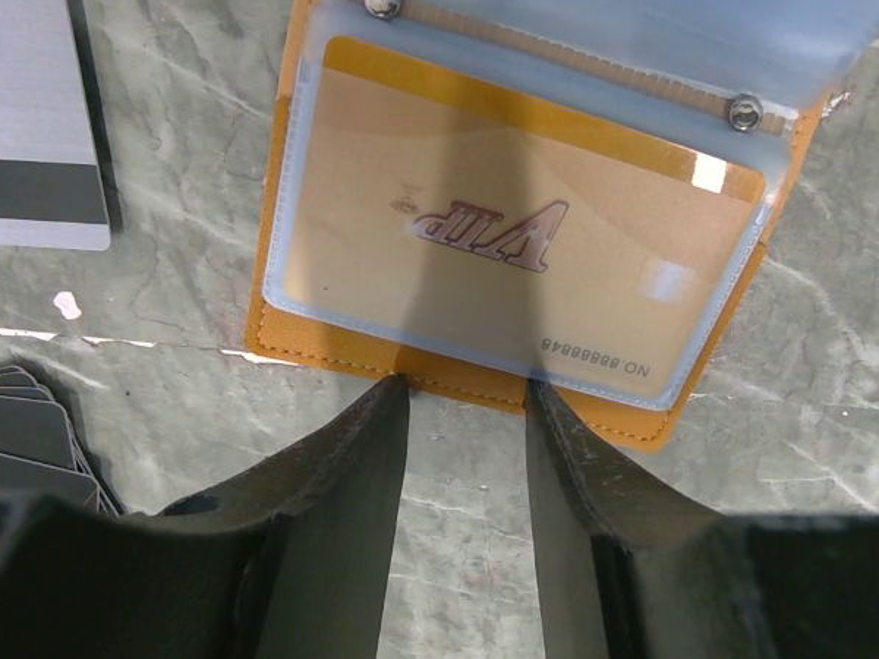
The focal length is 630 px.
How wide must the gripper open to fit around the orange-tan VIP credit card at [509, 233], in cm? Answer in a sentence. Edge to edge, the orange-tan VIP credit card at [509, 233] spans 5.7 cm.
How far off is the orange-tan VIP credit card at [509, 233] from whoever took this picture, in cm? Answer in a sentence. The distance between the lens and the orange-tan VIP credit card at [509, 233] is 12.6 cm.
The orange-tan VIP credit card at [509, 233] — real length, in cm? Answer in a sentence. In real life, the orange-tan VIP credit card at [509, 233] is about 9.2 cm long.
